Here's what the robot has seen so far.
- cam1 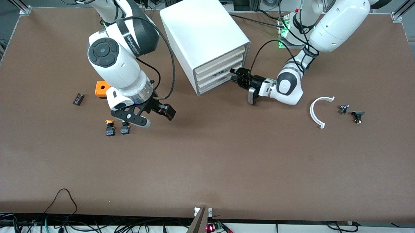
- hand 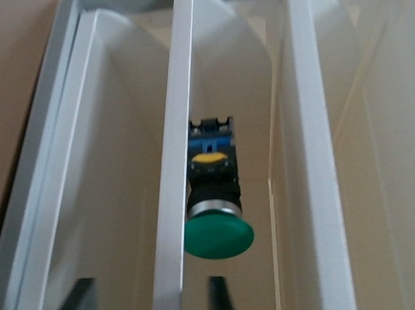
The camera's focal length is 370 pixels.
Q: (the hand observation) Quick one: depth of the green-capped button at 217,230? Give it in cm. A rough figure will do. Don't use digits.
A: eighteen centimetres
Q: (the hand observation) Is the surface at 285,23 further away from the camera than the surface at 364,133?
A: no
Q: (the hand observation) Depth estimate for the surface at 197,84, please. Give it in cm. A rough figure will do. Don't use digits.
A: twenty-eight centimetres
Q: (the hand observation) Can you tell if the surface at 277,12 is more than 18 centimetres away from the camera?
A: yes
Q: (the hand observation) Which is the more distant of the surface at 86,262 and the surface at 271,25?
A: the surface at 271,25
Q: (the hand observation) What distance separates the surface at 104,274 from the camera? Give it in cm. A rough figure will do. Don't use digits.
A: twenty-two centimetres
